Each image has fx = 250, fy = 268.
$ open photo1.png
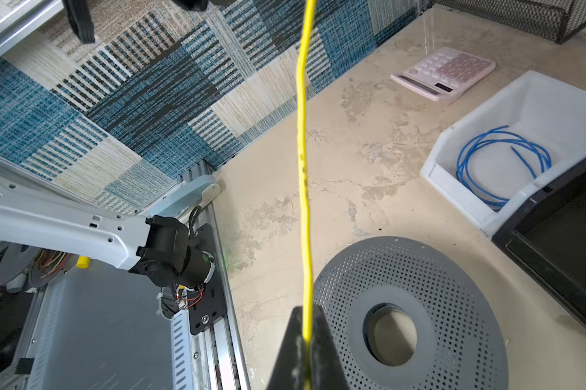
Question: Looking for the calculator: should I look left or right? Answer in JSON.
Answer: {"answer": "right"}

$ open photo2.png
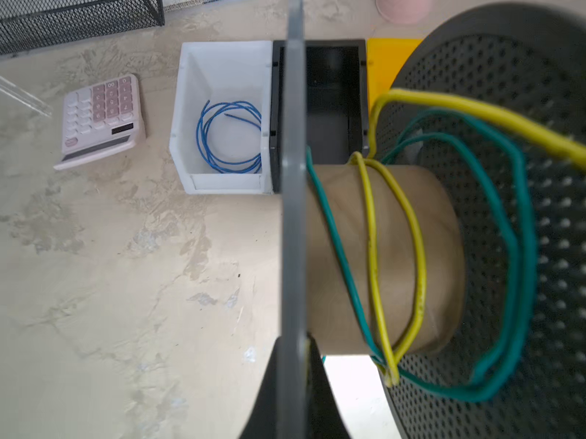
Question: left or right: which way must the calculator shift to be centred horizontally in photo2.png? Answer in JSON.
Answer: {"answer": "right"}

